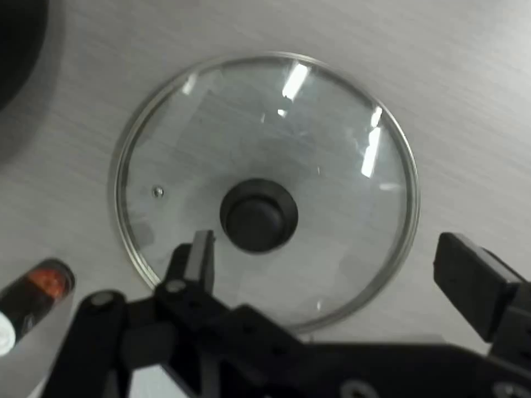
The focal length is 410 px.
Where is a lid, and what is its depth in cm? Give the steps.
Location: (266, 158)
Endpoints: (124, 138), (414, 229)
Span in pixels = √((414 - 124)² + (229 - 138)²) = 304 px
Real span ≈ 25.0 cm
Depth = focal length · real span / span in pixels = 410 · 25.0 / 304 = 33.7 cm
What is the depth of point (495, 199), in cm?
31.7
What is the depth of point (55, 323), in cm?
40.3
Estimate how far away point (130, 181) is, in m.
0.351
